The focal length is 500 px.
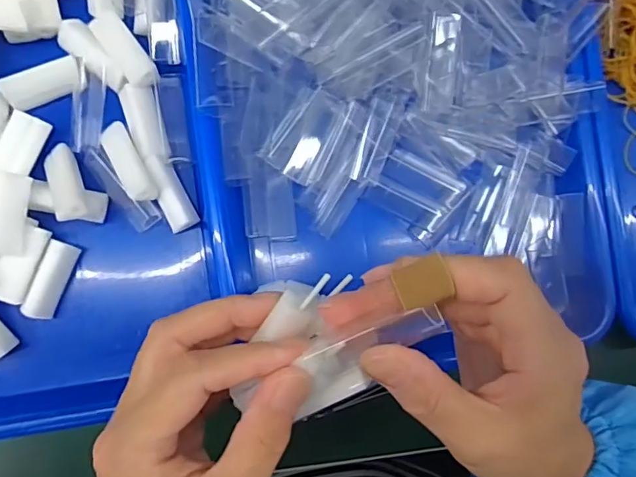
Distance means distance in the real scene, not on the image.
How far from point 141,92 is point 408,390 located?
0.774 feet

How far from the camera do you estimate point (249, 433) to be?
19.4cm

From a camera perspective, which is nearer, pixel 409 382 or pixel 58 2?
pixel 409 382

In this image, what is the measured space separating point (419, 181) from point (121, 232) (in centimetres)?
19.2

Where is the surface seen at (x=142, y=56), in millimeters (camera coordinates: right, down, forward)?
(-104, -107, 311)

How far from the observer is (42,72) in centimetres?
30.4

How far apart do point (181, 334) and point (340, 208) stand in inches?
5.53

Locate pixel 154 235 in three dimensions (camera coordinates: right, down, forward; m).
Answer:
(-0.102, -0.001, 0.319)

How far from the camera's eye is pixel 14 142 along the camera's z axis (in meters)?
0.30

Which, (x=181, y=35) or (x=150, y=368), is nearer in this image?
(x=150, y=368)

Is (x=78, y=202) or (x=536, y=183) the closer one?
(x=78, y=202)

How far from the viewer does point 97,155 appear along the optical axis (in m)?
0.31

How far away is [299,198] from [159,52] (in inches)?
4.68

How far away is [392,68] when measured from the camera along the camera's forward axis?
0.31m

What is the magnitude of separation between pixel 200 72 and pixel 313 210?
0.10 metres

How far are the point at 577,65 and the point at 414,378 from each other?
0.25m

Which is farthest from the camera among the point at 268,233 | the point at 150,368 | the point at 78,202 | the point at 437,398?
the point at 268,233

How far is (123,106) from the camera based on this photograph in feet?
1.04

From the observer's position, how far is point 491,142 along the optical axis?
0.32 meters

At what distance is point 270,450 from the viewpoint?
195 millimetres

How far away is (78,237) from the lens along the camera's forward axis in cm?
31.8

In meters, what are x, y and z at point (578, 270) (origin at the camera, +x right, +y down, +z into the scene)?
(0.173, 0.022, 0.326)

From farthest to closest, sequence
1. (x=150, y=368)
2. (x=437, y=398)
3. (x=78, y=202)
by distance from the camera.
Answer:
(x=78, y=202) > (x=150, y=368) > (x=437, y=398)
